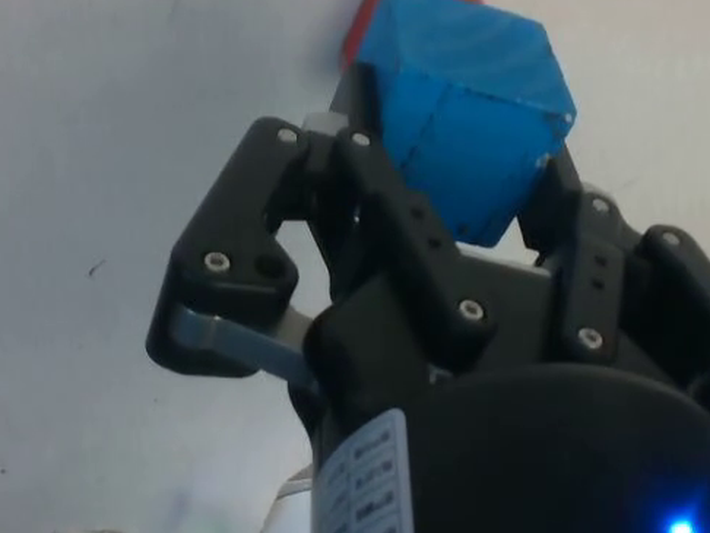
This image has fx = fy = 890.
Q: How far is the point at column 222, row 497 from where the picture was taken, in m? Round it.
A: Approx. 0.66 m
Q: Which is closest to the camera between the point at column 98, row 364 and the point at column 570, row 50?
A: The point at column 570, row 50
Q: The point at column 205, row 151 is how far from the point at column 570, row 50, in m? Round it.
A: Approx. 0.19 m
